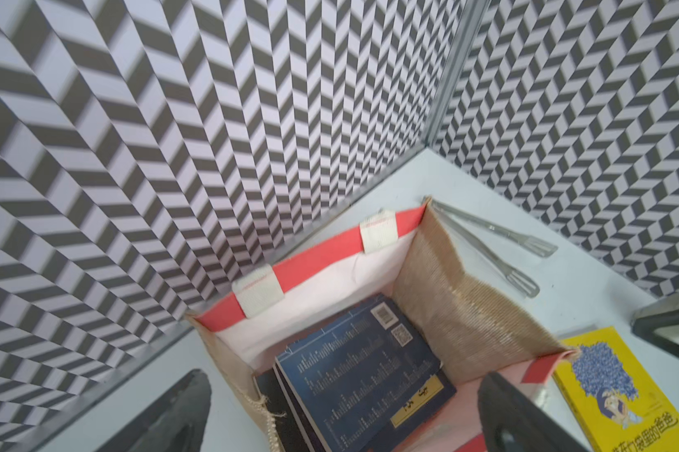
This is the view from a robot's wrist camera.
What does the blue book at (360, 366) measure across?
A: 117 mm B: 170 mm

B

For the log: distance between the canvas bag at (396, 257) and the blue book at (360, 366)?
A: 132 mm B: 337 mm C: 538 mm D: 211 mm

A

Report the depth value at the canvas bag.
A: 3024 mm B: 1438 mm C: 684 mm D: 325 mm

D

